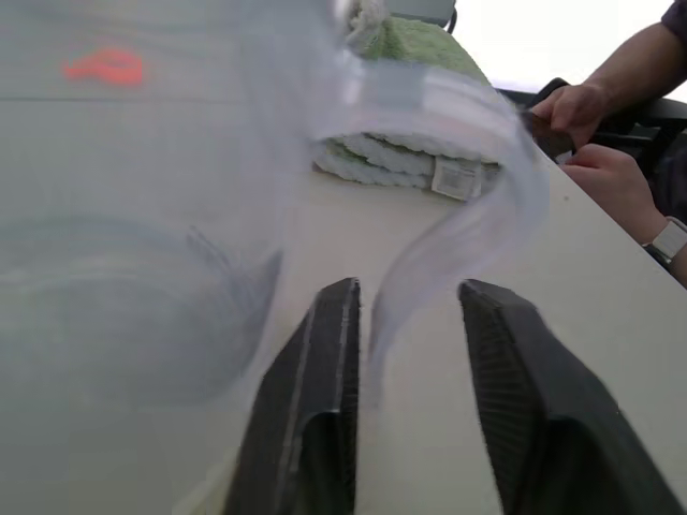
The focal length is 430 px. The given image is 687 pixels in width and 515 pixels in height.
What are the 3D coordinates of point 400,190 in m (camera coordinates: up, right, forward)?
(0.034, 0.031, 0.214)

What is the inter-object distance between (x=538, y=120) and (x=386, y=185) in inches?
17.69

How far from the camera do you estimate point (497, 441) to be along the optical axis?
72 millimetres

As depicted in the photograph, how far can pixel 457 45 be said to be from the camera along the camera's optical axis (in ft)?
0.882

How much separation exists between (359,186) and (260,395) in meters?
0.154

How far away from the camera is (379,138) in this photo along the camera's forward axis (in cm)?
19.7

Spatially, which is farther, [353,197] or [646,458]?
[353,197]

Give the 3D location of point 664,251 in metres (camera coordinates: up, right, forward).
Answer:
(0.006, 0.293, 0.377)

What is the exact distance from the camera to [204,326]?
0.425 feet

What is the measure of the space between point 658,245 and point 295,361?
0.433 m

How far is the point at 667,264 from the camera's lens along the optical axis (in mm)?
377

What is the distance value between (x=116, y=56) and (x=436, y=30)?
0.636 feet

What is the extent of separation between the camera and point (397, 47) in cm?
23.7

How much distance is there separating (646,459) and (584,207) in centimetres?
21.5

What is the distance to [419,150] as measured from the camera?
0.207 metres

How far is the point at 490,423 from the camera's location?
0.245 ft

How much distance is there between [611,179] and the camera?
0.396 metres

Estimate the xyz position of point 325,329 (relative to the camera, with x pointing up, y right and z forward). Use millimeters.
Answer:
(-12, -2, 71)

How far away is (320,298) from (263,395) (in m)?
0.025
